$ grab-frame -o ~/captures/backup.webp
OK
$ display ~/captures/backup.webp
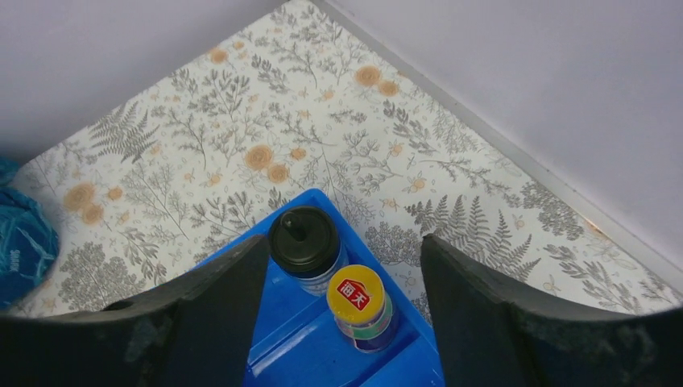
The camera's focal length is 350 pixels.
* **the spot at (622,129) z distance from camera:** 13 inches
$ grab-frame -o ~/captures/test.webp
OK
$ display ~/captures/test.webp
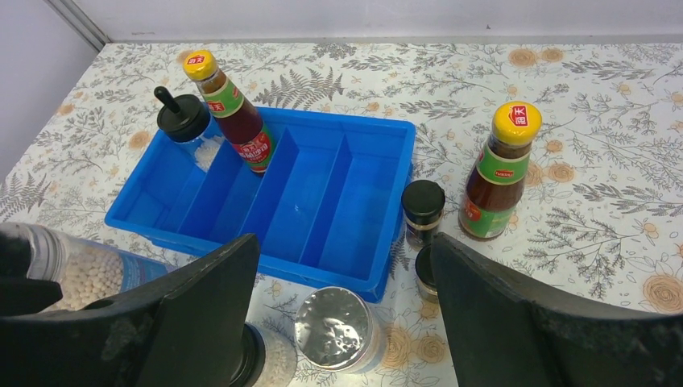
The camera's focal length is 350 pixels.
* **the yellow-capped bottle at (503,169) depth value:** 11 inches
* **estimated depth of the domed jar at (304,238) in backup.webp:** 12 inches
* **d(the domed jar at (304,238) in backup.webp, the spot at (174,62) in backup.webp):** 19 inches
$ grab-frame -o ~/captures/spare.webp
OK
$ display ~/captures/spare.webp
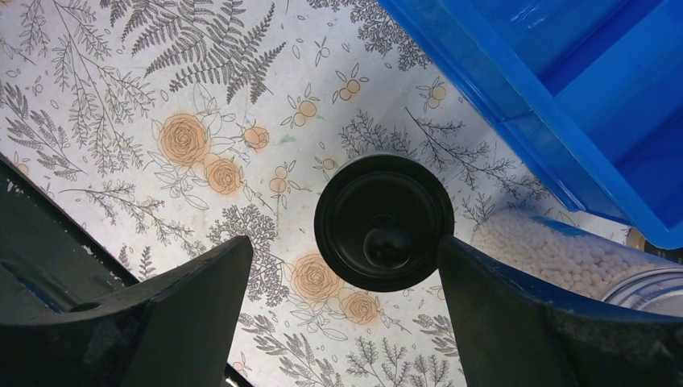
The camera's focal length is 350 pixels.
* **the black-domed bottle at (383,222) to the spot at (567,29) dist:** 8 inches
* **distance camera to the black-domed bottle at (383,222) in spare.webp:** 6 inches
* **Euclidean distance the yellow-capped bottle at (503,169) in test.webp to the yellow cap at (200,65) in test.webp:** 12 inches
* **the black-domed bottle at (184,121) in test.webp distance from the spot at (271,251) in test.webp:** 8 inches
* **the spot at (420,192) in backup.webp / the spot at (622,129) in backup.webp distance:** 8 inches
